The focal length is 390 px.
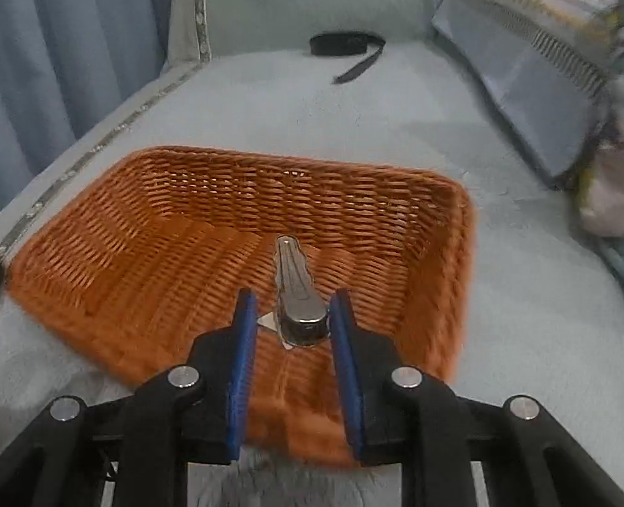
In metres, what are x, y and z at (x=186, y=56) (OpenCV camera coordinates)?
(-0.347, -0.540, 0.949)

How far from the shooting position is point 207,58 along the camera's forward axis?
94.8cm

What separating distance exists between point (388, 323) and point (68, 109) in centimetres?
80.1

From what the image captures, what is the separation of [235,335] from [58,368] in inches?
8.78

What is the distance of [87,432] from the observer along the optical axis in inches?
2.48

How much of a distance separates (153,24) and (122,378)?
113.0 centimetres

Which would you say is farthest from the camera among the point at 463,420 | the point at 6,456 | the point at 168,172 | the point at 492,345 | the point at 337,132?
the point at 337,132

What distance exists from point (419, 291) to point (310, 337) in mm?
119

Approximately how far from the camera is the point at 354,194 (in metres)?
0.27

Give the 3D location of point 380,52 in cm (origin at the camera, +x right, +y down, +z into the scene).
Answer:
(15.3, -42.9, 75.7)

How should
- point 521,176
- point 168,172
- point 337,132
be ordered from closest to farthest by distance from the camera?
1. point 168,172
2. point 521,176
3. point 337,132

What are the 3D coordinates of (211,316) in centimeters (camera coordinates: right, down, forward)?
(-6.5, 4.2, 24.7)

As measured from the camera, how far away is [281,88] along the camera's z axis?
2.059 feet

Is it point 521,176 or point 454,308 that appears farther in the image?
point 521,176

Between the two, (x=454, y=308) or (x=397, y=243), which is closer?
(x=454, y=308)

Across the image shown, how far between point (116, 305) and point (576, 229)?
0.40 meters

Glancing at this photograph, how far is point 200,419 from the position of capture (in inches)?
2.81

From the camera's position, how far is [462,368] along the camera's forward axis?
0.22 meters

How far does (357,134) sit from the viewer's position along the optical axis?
0.46 meters

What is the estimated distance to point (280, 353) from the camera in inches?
8.74

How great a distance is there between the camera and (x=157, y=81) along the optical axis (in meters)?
0.84

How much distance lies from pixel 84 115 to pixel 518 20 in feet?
2.83
